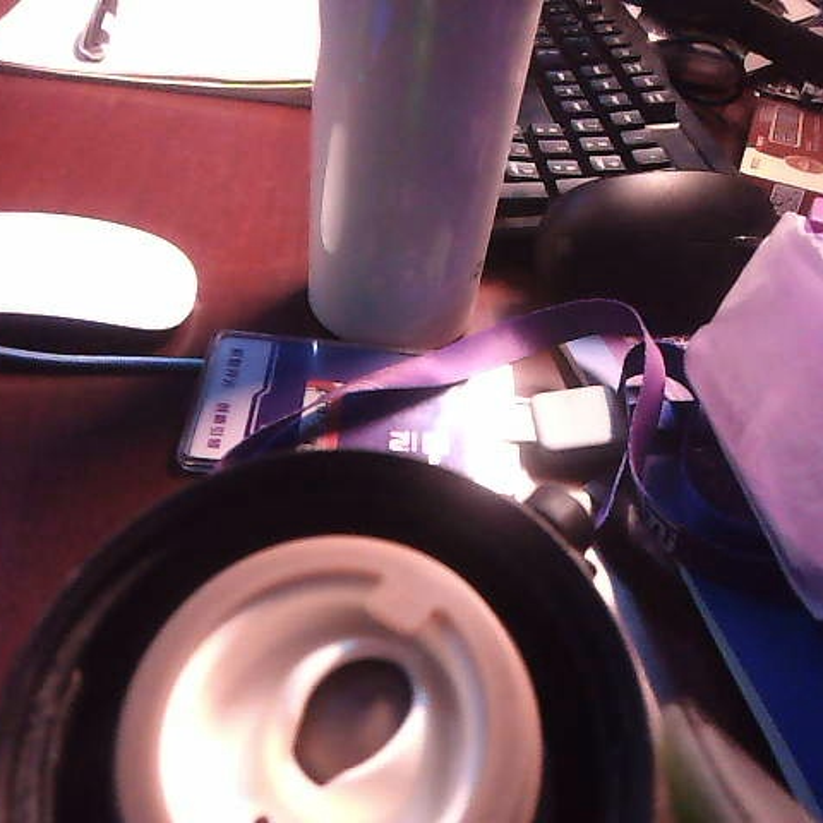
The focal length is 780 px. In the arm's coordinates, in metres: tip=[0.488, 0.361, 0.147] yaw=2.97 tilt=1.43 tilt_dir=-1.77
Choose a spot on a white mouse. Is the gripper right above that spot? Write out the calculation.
White mouse: at (38, 264)
Going straight down, the gripper lands at: (350, 712)
Offset right in the picture ≈ -0.120 m
Offset up in the picture ≈ 0.190 m
Picture right, in the arm's axes = (cos(yaw), sin(yaw)) = (cos(2.97), sin(2.97)) = (-0.985, 0.171)
Picture up, in the arm's axes = (-sin(yaw), cos(yaw)) = (-0.171, -0.985)
Move = offset right × picture right + offset up × picture up = -0.120 × (-0.985, 0.171) + 0.190 × (-0.171, -0.985) = (0.086, -0.208) m
Goal = tip + move = (0.488, 0.361) + (0.086, -0.208) = (0.574, 0.153) m
Length of the move = √(0.086² + (-0.208)²) = 0.225 m
Lined up (within 0.02 m)? 0.225 ≥ 0.02, so no
